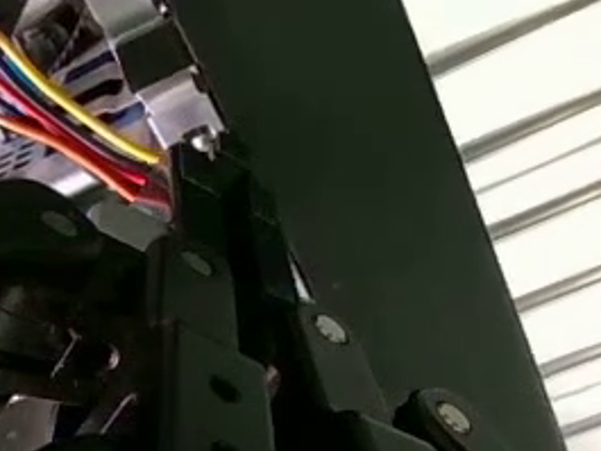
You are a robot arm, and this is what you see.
Prompt: Depth-wise, pixel (271, 112) or pixel (452, 345): which comes first?
Response: Pixel (271, 112) is closest.

Prompt: Depth of pixel (529, 87) minus depth of pixel (103, 257)?
Response: Just about 25 centimeters.

Prompt: camera to pixel (227, 202) distance pls
Response: It's roughly 15 centimeters from the lens.

